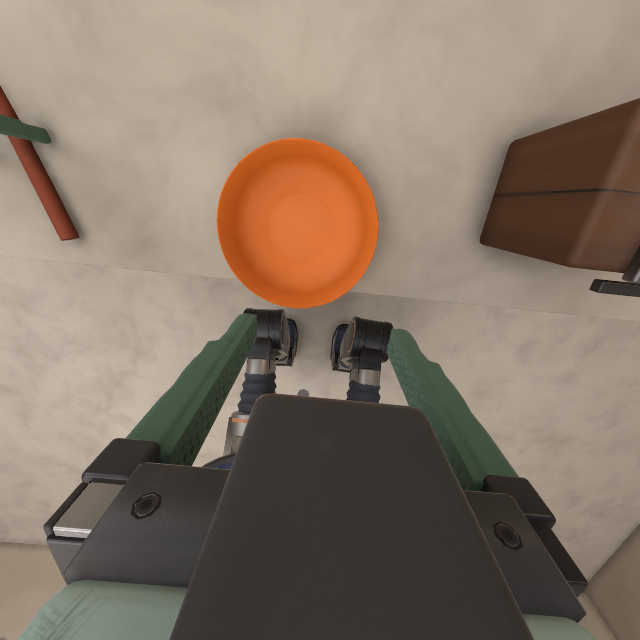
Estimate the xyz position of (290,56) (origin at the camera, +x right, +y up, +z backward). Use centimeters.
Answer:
(-3.8, 33.5, -34.9)

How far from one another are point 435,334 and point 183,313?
105.8 cm

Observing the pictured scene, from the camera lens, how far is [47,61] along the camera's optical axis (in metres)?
0.355

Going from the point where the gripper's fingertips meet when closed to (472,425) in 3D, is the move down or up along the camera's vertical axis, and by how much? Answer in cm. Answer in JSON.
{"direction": "down", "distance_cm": 2.7}

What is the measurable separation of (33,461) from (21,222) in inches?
70.25

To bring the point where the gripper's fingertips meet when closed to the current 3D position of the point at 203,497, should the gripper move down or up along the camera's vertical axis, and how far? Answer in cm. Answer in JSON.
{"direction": "down", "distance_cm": 2.6}

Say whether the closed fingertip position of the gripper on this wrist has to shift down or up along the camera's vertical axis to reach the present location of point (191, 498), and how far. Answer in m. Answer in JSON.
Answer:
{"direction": "down", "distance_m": 0.025}

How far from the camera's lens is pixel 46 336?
1.195m

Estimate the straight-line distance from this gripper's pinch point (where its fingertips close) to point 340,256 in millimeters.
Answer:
285

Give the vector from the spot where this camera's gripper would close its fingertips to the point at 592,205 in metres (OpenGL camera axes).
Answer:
(0.248, 0.113, -0.083)

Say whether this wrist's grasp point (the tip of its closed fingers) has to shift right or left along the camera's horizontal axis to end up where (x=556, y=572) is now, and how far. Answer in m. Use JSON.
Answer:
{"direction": "right", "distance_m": 0.038}

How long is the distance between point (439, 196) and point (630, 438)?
1.826 m

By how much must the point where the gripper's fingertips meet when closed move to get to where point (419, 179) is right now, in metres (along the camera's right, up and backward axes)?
(0.143, 0.213, -0.232)

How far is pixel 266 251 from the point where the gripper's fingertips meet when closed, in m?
0.301

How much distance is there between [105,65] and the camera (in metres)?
0.356

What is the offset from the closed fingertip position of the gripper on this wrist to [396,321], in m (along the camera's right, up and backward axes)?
(0.315, 0.002, -0.969)

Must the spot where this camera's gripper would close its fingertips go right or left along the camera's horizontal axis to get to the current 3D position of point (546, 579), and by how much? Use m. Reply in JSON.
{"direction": "right", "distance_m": 0.036}

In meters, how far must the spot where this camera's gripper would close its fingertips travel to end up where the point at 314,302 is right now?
0.254

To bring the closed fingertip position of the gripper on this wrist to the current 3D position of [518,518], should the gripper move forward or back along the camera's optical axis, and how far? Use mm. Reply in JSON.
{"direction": "back", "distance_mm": 114}

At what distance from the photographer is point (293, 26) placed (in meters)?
0.338
